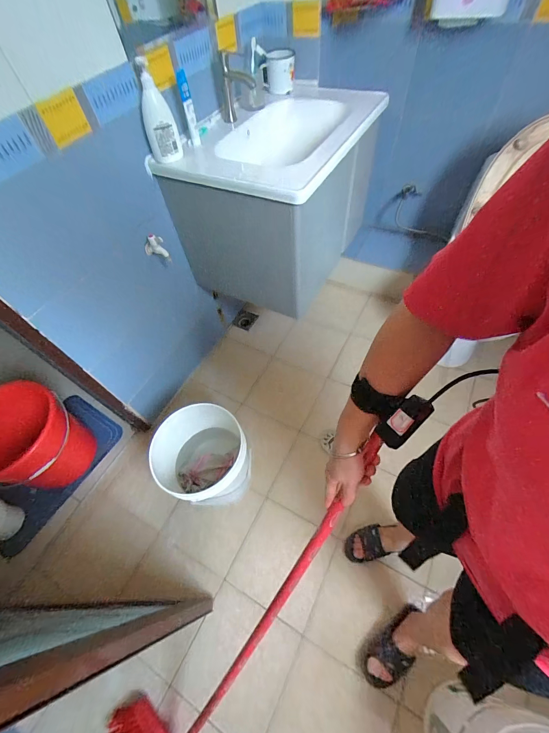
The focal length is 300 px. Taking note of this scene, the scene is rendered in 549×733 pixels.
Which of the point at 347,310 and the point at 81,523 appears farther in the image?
the point at 347,310

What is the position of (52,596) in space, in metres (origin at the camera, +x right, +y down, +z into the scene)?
(-0.790, 0.816, 1.075)

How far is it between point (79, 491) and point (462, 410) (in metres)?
1.64

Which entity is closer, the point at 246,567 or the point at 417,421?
the point at 417,421

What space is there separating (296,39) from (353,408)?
1342 mm

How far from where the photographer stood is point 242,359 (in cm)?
155.0

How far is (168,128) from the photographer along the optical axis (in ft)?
2.61

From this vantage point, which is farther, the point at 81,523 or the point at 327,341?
the point at 327,341

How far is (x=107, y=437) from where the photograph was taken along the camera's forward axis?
133.1cm

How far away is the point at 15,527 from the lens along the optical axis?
113.1cm

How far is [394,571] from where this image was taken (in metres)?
1.01

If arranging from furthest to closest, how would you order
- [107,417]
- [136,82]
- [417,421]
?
[107,417]
[136,82]
[417,421]

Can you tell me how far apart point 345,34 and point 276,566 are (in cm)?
189.1

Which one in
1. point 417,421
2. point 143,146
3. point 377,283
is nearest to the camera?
point 417,421

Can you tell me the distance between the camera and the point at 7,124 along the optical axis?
58.5cm

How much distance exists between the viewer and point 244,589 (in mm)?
1000

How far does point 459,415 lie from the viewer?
1297mm

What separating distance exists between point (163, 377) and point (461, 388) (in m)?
1.30

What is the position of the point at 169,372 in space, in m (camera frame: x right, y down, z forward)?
(-0.462, 0.026, 1.333)

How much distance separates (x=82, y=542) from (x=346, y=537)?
1.01 metres

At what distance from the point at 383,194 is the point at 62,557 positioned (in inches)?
83.49

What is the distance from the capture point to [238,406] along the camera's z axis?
143.6 centimetres

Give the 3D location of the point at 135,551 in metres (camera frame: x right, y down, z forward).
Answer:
(-0.524, 0.699, 1.141)
